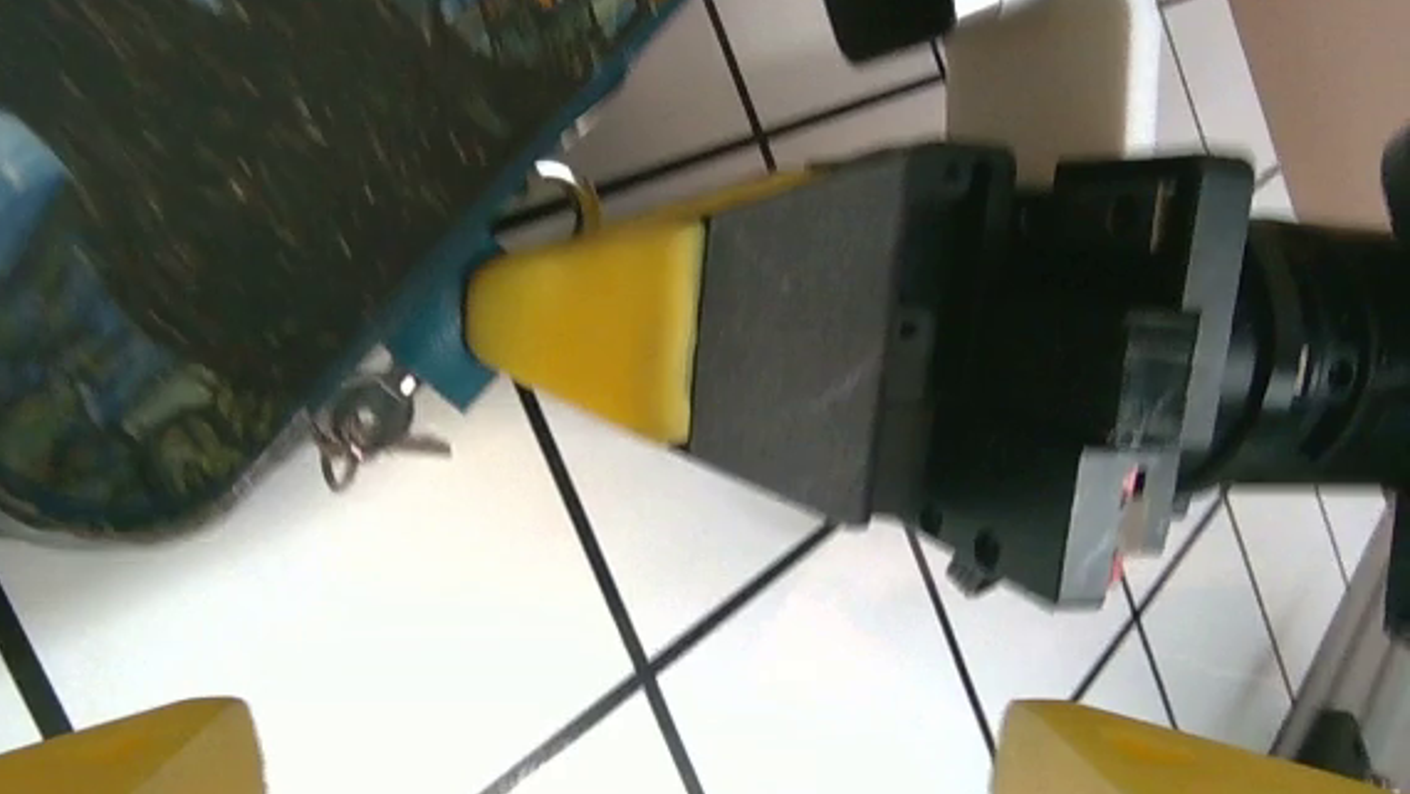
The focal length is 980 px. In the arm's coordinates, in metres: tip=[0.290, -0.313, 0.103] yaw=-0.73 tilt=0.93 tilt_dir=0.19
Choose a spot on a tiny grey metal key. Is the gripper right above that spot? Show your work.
Tiny grey metal key: pixel (377, 429)
Spot straight below the gripper: (279, 692)
Gap right in the picture ≈ 0.012 m
Gap up in the picture ≈ 0.046 m
Picture right, in the arm's axes = (cos(yaw), sin(yaw)) = (cos(-0.73), sin(-0.73)) = (0.745, -0.667)
Picture up, in the arm's axes = (-sin(yaw), cos(yaw)) = (0.667, 0.745)
Move = gap right × picture right + gap up × picture up = 0.012 × (0.745, -0.667) + 0.046 × (0.667, 0.745) = (0.040, 0.026) m
Target = tip + move = (0.290, -0.313) + (0.040, 0.026) = (0.330, -0.287) m
Length of the move = √(0.040² + 0.026²) = 0.048 m
Lined up (within 0.02 m)? 0.048 ≥ 0.02, so no
